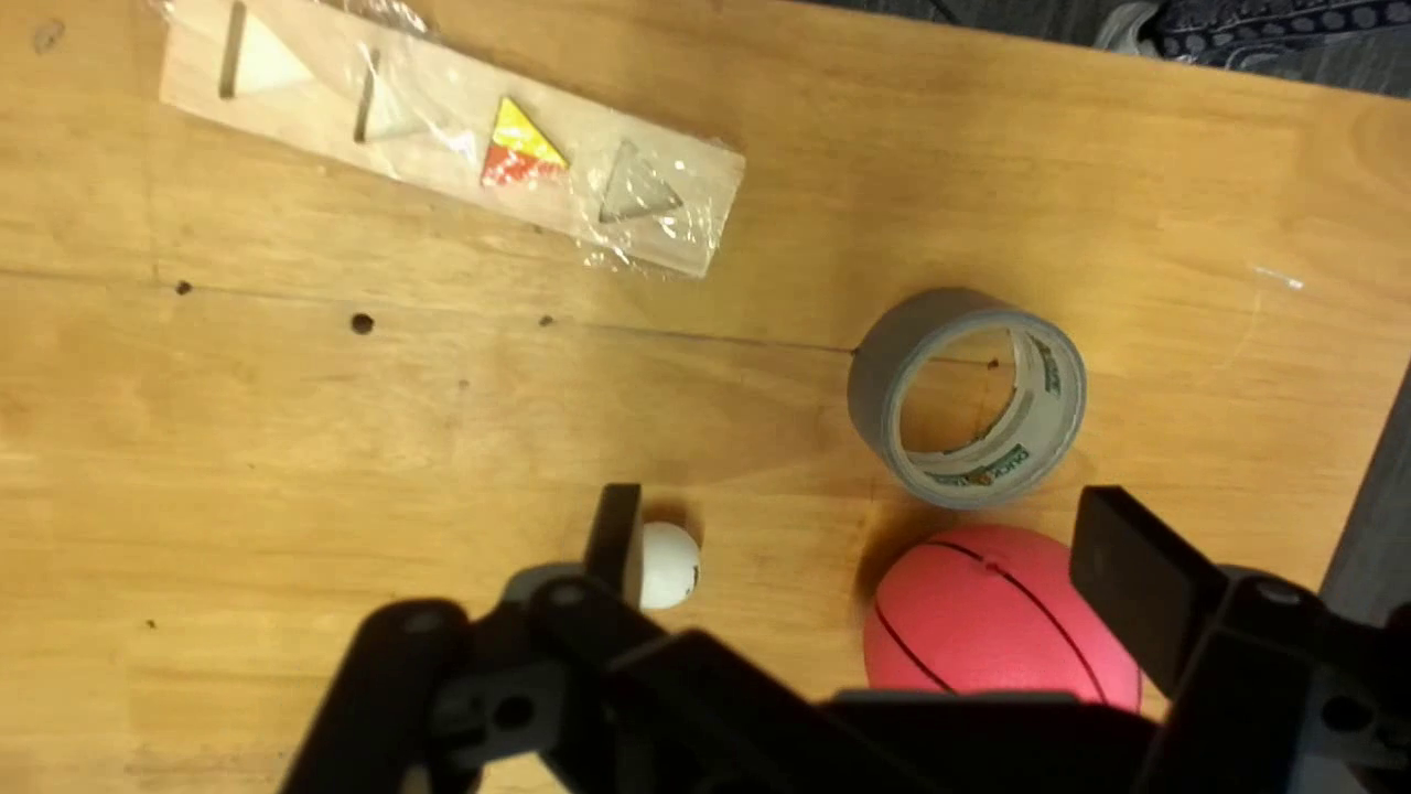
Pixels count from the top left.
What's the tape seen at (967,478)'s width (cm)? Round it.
10cm
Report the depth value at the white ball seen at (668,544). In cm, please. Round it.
37cm
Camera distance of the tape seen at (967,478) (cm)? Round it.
37cm
